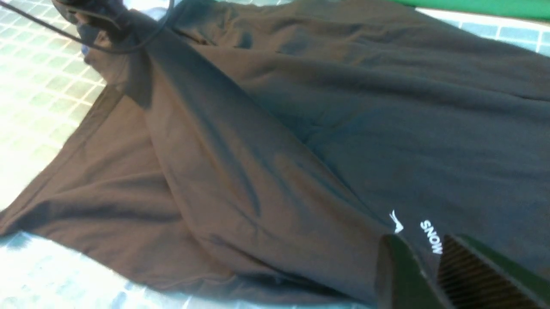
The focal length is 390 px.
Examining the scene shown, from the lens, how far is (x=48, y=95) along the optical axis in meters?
0.574

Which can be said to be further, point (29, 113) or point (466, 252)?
point (29, 113)

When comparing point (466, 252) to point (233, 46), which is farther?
point (233, 46)

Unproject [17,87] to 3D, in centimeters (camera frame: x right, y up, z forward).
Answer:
(-40.7, 11.3, 59.9)

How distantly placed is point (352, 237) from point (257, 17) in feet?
1.095

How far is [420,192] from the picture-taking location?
0.353m

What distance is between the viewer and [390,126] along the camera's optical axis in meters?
0.396

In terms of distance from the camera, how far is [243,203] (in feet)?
1.177

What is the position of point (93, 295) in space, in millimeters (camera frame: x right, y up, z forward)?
(-170, -121, 352)

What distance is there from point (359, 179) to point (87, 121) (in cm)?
33.9

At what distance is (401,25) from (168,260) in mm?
363

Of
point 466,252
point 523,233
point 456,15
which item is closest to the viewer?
point 466,252

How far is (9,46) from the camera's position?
67.3 centimetres

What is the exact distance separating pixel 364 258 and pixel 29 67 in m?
0.604

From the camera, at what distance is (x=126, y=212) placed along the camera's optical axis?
387 millimetres

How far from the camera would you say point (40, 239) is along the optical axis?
1.303ft

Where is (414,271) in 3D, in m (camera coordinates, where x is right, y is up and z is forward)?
(0.030, -0.025, 0.090)

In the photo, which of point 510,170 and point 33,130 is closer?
point 510,170

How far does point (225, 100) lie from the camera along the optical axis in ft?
1.249

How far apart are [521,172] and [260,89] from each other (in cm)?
27.6

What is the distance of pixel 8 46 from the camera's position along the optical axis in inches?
26.42

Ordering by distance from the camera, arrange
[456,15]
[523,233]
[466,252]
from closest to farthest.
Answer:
1. [466,252]
2. [523,233]
3. [456,15]

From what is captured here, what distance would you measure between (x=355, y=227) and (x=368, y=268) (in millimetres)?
36
